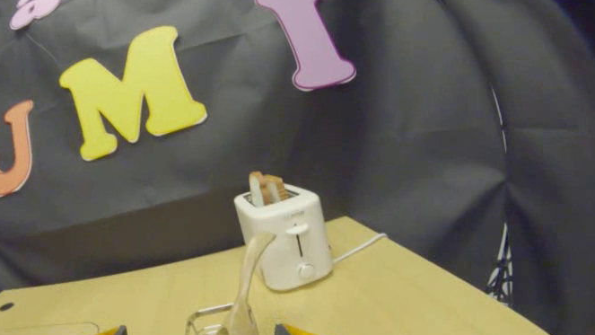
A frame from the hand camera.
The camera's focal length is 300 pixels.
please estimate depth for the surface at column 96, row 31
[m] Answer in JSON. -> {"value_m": 0.610}
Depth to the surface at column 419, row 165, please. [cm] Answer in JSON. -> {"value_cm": 71.0}
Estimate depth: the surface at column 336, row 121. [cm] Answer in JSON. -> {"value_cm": 69.0}
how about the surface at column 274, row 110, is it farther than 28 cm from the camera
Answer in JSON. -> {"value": true}
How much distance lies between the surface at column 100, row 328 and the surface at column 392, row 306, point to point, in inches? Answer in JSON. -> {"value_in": 19.9}
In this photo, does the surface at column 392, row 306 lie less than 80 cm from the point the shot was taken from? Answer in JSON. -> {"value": true}
